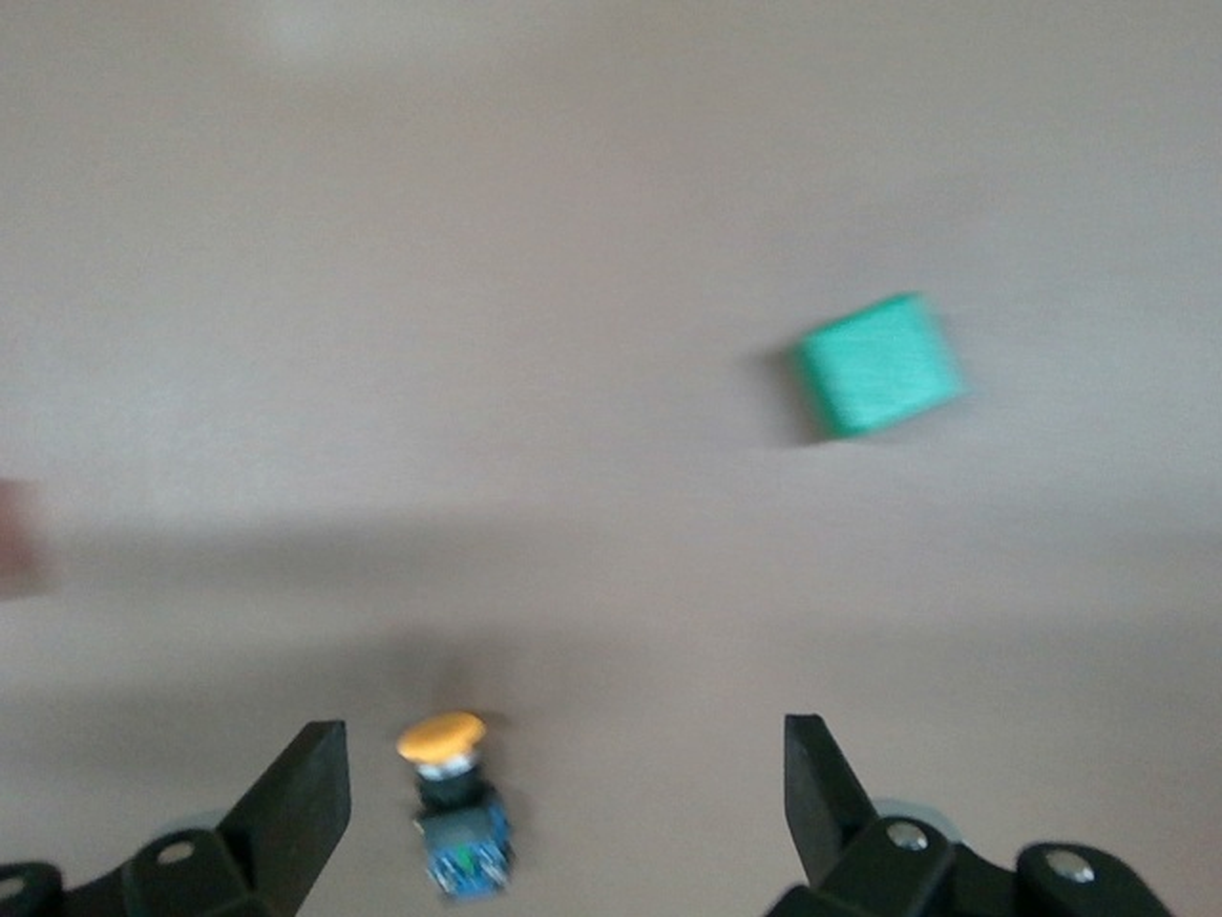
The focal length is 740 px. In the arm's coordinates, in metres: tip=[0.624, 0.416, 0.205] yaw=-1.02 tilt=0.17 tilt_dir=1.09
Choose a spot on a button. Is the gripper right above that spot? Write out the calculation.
Button: at (455, 803)
Spot straight below the gripper: (627, 594)
Error right in the picture ≈ -0.082 m
Error up in the picture ≈ -0.096 m
Picture right, in the arm's axes = (cos(yaw), sin(yaw)) = (cos(-1.02), sin(-1.02)) = (0.523, -0.852)
Picture up, in the arm's axes = (-sin(yaw), cos(yaw)) = (0.852, 0.523)
Move = error right · picture right + error up · picture up = -0.082 · (0.523, -0.852) + (-0.096) · (0.852, 0.523) = (-0.125, 0.020) m
Target = tip + move = (0.624, 0.416) + (-0.125, 0.020) = (0.499, 0.436) m
Length of the move = √((-0.125)² + 0.020²) = 0.127 m
Lined up (within 0.02 m)? 0.127 ≥ 0.02, so no
